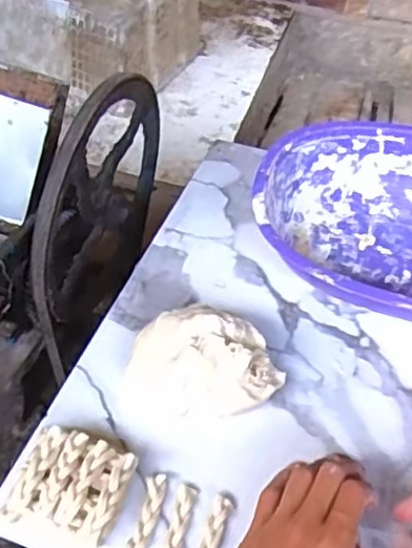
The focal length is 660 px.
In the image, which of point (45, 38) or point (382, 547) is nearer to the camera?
point (382, 547)

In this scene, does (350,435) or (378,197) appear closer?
(350,435)

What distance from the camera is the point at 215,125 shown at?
1179mm

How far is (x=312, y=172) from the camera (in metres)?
0.649

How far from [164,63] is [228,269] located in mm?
784

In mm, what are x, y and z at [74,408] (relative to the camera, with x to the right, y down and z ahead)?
(-97, 99, 481)

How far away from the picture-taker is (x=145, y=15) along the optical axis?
1152 mm

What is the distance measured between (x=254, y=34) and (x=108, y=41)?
0.476m

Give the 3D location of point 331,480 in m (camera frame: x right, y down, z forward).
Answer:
(0.079, 0.130, 0.414)

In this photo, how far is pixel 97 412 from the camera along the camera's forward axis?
1.587 feet

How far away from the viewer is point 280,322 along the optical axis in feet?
1.837

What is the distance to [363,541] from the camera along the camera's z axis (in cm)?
42.8

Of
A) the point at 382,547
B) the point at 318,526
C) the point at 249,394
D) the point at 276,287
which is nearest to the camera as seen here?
the point at 318,526

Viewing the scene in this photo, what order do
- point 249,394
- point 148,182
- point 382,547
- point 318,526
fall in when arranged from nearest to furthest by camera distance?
point 318,526 < point 382,547 < point 249,394 < point 148,182

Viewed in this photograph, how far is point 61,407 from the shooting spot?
18.96 inches

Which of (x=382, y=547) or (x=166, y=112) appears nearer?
(x=382, y=547)

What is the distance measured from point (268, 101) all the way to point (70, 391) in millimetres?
1239

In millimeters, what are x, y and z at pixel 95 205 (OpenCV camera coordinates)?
(-107, -67, 632)

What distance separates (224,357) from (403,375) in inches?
6.19

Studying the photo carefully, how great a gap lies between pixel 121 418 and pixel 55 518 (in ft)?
0.302

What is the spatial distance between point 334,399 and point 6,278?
0.295m

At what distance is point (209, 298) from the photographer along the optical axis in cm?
57.8

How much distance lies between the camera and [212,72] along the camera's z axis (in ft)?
4.302
